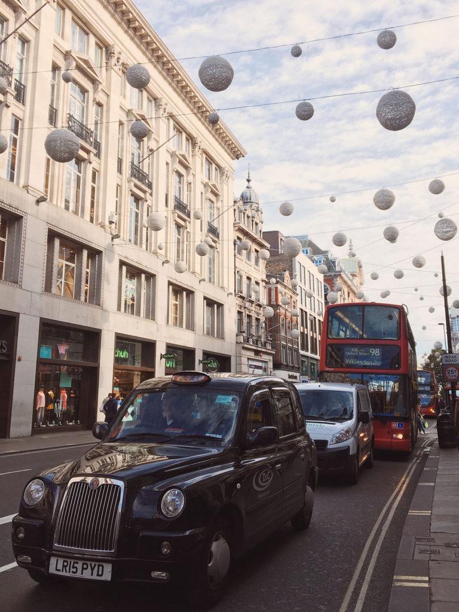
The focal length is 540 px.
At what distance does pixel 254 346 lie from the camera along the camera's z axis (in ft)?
156

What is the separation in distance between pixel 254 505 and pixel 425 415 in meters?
47.6

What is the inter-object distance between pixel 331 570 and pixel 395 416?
33.0 ft

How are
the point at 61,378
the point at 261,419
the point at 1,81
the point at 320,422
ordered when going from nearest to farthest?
1. the point at 261,419
2. the point at 320,422
3. the point at 1,81
4. the point at 61,378

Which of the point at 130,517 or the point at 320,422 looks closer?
the point at 130,517

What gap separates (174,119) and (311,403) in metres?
28.7

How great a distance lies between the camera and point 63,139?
12.5 meters

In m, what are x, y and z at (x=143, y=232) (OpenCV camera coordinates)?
(-4.95, -4.20, 31.17)

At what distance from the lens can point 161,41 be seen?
32.3 metres

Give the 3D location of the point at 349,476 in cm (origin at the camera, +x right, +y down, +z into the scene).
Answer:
(229, 326, 1037)

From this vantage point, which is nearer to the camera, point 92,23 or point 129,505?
point 129,505

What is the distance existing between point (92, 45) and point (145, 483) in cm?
2840

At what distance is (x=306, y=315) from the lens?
70562 millimetres

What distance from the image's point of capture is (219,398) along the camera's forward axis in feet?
16.9

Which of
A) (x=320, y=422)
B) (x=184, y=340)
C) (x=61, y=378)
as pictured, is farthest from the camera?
(x=184, y=340)

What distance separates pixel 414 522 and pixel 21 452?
1260 cm

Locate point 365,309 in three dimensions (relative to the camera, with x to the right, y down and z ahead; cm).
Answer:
(380, 11, 1519)

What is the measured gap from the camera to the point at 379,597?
4430mm

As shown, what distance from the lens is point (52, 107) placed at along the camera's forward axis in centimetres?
2422

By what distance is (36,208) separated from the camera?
2219 centimetres

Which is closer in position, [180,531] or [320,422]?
[180,531]

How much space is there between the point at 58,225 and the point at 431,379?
30225mm

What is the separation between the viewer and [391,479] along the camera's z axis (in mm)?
11227
